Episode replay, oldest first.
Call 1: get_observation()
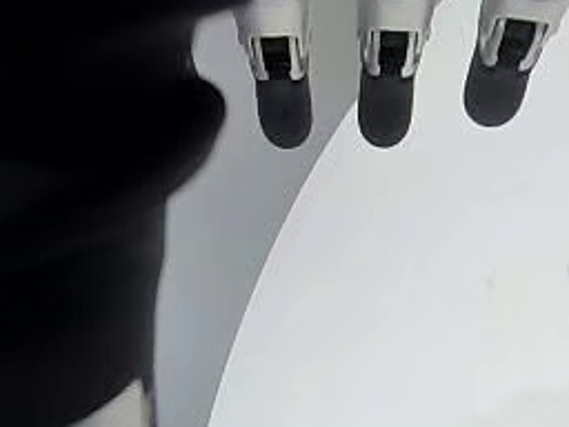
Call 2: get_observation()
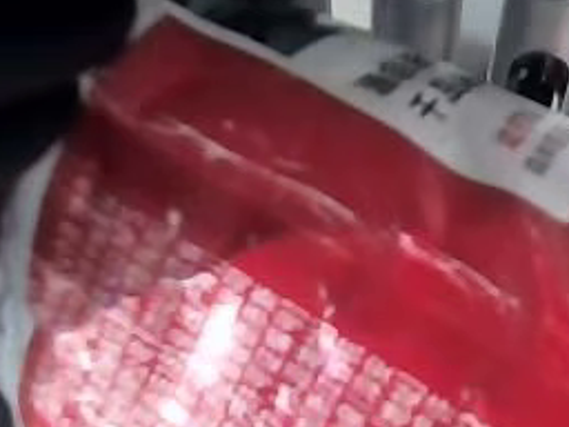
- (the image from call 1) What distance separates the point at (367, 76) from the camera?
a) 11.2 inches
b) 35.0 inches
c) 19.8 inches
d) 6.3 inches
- d
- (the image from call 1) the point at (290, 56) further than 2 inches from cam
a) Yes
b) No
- a
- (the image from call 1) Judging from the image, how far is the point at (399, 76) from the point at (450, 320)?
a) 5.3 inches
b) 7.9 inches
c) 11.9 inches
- b
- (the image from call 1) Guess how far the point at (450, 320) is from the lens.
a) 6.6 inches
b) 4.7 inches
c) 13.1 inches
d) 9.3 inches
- c
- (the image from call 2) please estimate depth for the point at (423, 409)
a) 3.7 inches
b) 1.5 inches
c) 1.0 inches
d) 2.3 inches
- d
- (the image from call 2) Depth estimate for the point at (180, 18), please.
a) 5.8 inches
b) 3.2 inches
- b
